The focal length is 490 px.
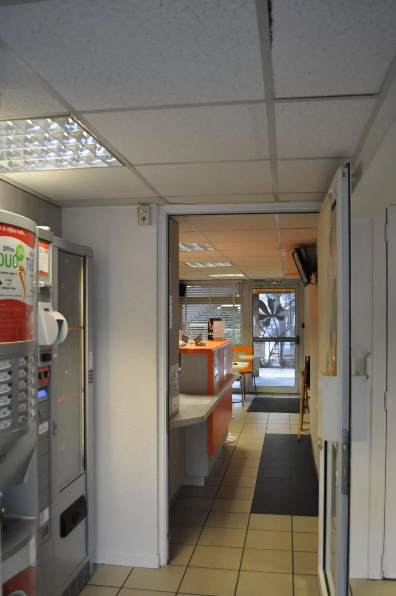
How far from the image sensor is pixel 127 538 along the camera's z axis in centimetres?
335

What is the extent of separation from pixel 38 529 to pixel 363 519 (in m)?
2.03

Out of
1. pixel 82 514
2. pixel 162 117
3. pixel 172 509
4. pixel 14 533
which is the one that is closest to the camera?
pixel 162 117

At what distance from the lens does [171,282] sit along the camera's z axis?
4.07 meters

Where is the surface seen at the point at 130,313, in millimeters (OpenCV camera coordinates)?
(-465, 108, 3384)

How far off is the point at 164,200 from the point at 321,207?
3.37 ft

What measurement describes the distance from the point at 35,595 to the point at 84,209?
2349 mm

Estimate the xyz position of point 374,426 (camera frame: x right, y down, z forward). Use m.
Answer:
(1.15, 0.84, 3.18)

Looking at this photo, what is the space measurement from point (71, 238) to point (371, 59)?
8.19 feet

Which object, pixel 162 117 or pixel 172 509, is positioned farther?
pixel 172 509

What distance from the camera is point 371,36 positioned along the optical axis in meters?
1.33

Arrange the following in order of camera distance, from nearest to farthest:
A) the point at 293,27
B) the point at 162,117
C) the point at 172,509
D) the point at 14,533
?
1. the point at 293,27
2. the point at 162,117
3. the point at 14,533
4. the point at 172,509

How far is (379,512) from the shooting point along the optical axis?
10.3 feet

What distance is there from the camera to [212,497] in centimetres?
469

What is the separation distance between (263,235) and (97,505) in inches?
107

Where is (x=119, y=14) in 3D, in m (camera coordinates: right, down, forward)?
(-0.20, -0.71, 1.25)

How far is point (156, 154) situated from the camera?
236 cm

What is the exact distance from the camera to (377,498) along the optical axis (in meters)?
3.15

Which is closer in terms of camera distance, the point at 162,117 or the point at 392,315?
the point at 162,117

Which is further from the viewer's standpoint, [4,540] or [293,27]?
[4,540]

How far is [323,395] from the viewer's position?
224 centimetres

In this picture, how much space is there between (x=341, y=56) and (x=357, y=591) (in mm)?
3020

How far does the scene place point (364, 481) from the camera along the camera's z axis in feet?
10.4
